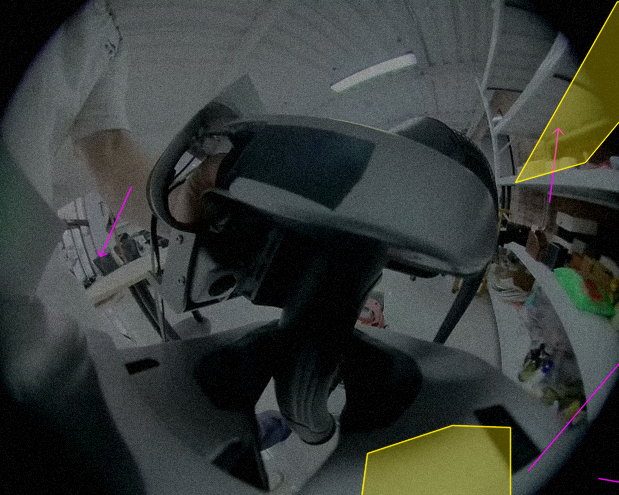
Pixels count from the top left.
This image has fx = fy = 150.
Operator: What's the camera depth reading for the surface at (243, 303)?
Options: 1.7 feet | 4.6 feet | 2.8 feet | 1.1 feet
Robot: 4.6 feet
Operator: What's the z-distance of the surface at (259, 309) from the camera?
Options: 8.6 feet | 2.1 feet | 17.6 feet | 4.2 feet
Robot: 4.2 feet
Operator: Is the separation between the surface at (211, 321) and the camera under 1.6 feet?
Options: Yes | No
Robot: No
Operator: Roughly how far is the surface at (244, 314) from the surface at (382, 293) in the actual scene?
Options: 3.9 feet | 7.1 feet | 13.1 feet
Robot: 3.9 feet
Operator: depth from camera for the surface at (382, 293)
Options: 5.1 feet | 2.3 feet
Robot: 2.3 feet
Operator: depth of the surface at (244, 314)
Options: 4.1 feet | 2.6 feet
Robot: 4.1 feet
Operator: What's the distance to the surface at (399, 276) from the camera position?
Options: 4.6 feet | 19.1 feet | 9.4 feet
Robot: 4.6 feet
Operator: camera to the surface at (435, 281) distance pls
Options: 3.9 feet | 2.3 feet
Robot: 3.9 feet
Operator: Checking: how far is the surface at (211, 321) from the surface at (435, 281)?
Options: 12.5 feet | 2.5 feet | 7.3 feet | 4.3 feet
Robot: 7.3 feet
